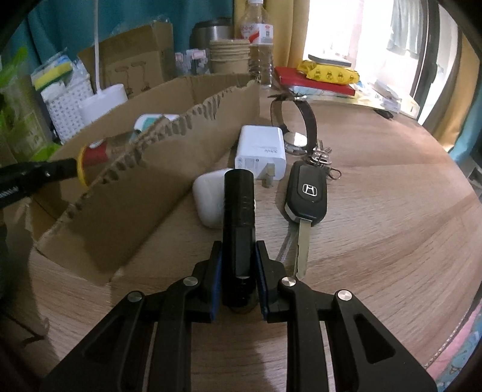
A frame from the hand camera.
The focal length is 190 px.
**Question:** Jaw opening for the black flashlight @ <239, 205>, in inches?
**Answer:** Around 0.8in across.

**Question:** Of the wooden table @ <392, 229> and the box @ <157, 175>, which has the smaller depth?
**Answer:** The box is in front.

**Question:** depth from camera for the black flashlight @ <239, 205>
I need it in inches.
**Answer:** Depth: 4.7in.

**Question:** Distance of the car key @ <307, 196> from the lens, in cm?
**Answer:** Somewhere near 14.0cm.

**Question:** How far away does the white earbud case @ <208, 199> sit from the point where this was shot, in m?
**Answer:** The camera is 0.137m from the white earbud case @ <208, 199>.

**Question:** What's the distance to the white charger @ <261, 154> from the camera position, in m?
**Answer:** It's 0.158m away.

